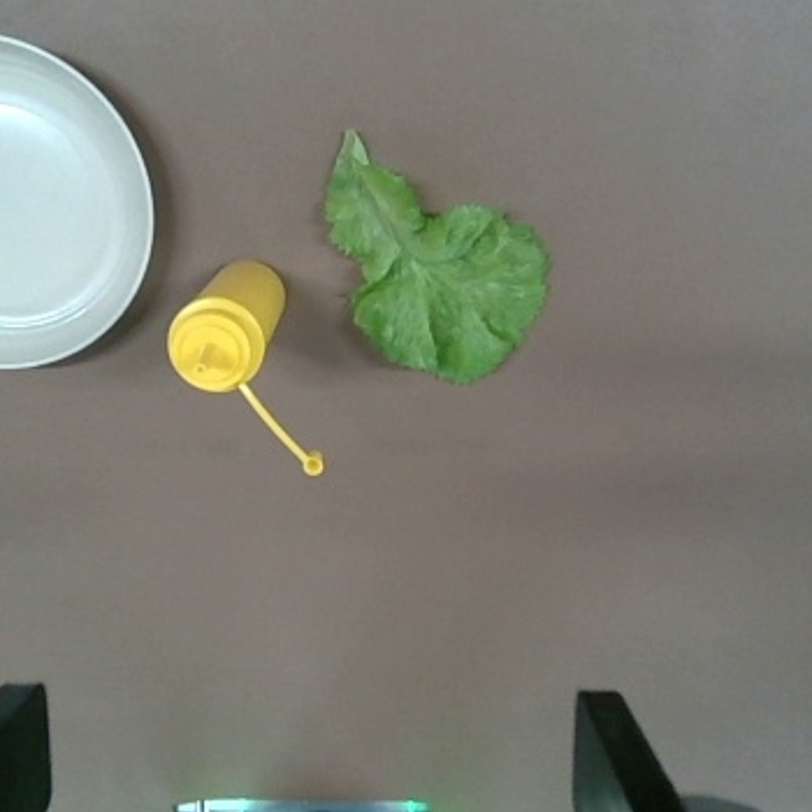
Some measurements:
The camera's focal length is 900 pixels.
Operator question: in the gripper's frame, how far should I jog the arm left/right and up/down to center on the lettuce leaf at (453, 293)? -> right 61 millimeters, up 70 millimeters
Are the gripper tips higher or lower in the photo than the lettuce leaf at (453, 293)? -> lower
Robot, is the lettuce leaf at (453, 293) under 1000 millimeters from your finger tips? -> yes
